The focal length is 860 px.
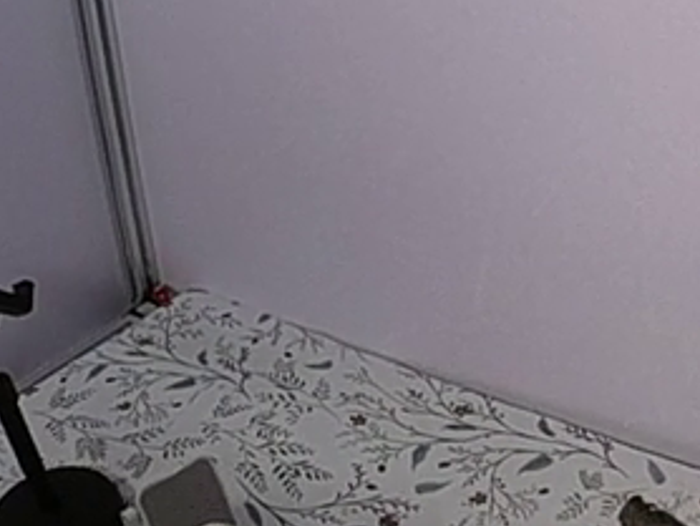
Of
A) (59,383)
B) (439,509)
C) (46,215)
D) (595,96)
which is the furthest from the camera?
(46,215)

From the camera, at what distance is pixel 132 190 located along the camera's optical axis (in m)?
0.945

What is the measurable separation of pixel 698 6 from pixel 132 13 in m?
0.560

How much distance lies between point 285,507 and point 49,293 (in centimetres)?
39.8

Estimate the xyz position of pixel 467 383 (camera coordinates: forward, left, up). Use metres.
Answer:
(0.795, -0.110, -0.113)

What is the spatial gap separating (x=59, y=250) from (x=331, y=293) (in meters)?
0.308

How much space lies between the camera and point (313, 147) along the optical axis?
77.3cm

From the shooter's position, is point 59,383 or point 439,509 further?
point 59,383

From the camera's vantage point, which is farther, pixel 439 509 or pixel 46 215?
pixel 46 215

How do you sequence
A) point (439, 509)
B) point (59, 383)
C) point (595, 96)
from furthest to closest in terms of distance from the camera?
point (59, 383)
point (439, 509)
point (595, 96)

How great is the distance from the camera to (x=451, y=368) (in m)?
0.796

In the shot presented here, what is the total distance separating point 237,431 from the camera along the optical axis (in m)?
0.758

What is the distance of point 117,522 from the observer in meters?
0.644

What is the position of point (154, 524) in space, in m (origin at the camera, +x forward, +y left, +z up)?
(0.562, 0.129, -0.182)

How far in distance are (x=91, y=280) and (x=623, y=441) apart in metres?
0.600

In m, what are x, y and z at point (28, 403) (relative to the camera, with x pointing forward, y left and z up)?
(0.799, 0.311, -0.145)

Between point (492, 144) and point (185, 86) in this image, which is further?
point (185, 86)

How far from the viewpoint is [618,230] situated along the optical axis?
2.081 ft

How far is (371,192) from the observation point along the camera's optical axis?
0.759 metres

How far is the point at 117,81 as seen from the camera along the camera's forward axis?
88.3 cm

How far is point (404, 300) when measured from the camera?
793 millimetres

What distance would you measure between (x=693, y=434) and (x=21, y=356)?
0.684 metres

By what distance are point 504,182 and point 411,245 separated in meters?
0.119
